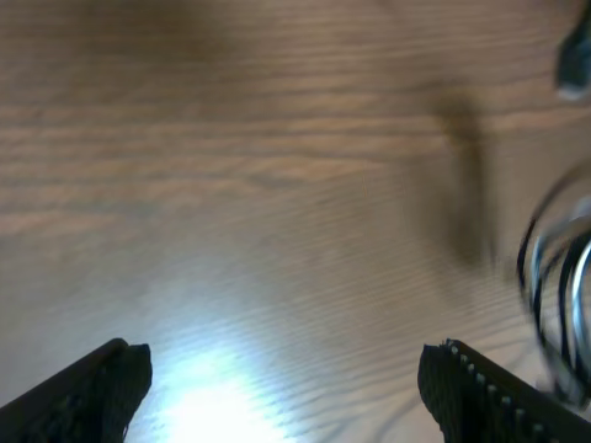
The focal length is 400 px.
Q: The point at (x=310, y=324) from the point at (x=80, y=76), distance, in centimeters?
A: 21.7
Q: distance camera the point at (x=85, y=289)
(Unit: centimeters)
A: 23.5
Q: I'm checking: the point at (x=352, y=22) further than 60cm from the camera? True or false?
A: False.
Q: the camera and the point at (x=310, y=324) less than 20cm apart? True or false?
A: False.
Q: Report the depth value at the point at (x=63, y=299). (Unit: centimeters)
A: 23.1
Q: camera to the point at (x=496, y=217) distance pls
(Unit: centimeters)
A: 34.1
